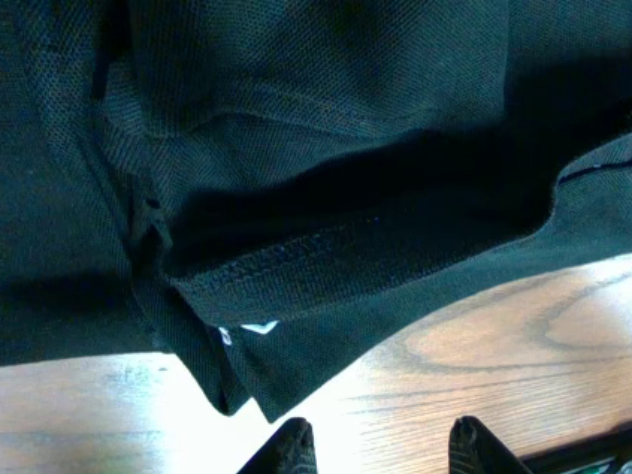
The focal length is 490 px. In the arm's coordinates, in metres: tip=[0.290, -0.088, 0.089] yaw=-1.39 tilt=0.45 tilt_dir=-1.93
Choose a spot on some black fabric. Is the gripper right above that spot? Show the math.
Black fabric: at (197, 166)
Spot straight below the gripper: (301, 264)
Error right in the image ≈ -0.021 m
Error up in the image ≈ 0.023 m
Image right, in the arm's axes = (cos(yaw), sin(yaw)) = (cos(-1.39), sin(-1.39)) = (0.180, -0.984)
Image up, in the arm's axes = (-sin(yaw), cos(yaw)) = (0.984, 0.180)
Move = error right × image right + error up × image up = -0.021 × (0.180, -0.984) + 0.023 × (0.984, 0.180) = (0.019, 0.025) m
Target = tip + move = (0.290, -0.088) + (0.019, 0.025) = (0.309, -0.063) m
Distance to move = √(0.019² + 0.025²) = 0.031 m
Lined up (within 0.02 m)? 0.031 ≥ 0.02, so no
